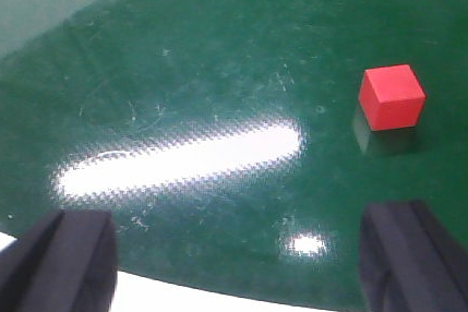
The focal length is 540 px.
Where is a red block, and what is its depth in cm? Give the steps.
Location: (393, 97)
Opposite edges: (360, 101), (423, 93)
Apparent span = √((423 - 360)² + (101 - 93)²) = 64 px
True span ≈ 4.9 cm
Depth = focal length · true span / apparent span = 540 · 4.9 / 64 = 41.3 cm
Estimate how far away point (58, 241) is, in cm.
10.2
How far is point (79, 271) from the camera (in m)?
0.094
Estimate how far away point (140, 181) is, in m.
0.393
